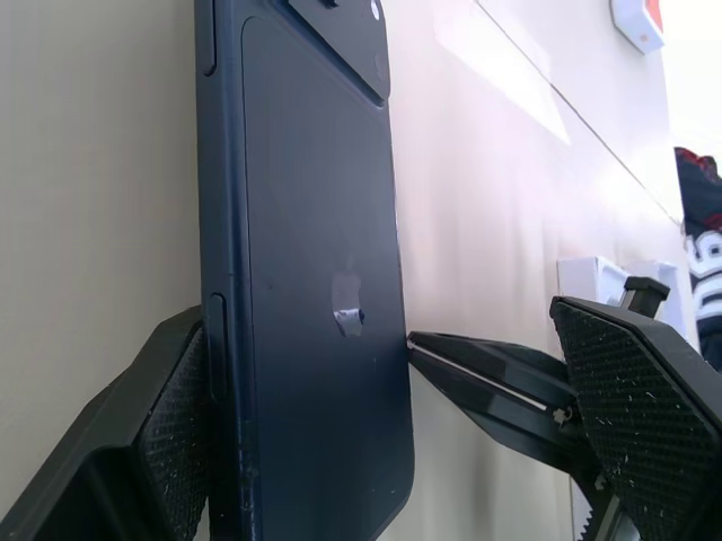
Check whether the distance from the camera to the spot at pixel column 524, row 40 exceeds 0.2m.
Yep

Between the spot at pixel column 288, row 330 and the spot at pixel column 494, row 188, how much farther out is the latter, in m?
0.143

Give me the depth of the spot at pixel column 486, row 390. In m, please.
0.140

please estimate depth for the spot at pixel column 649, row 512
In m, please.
0.068

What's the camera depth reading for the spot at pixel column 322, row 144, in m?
0.109

